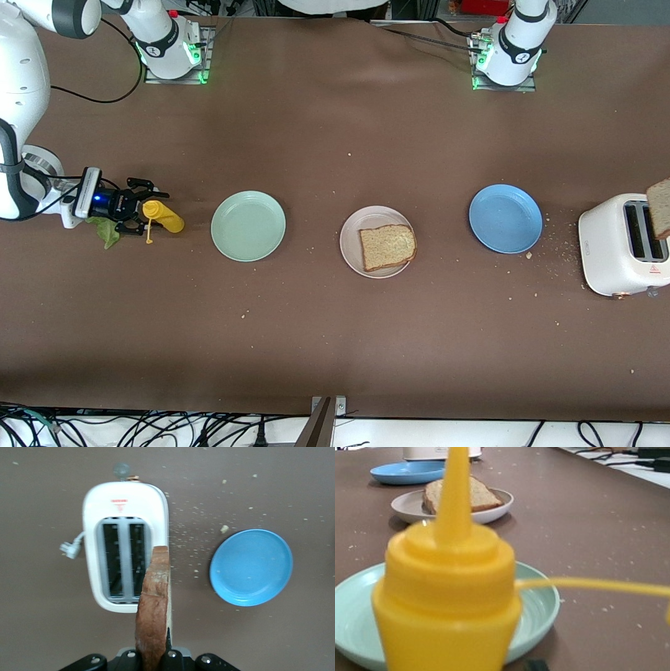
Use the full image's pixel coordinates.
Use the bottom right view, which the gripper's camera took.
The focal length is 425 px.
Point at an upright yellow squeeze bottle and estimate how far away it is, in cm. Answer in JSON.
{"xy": [445, 614], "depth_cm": 11.1}
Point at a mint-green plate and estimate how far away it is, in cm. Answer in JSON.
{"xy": [345, 621], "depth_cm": 35.6}
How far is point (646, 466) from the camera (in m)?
1.044
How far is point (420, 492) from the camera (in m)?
0.764
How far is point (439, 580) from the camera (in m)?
0.109
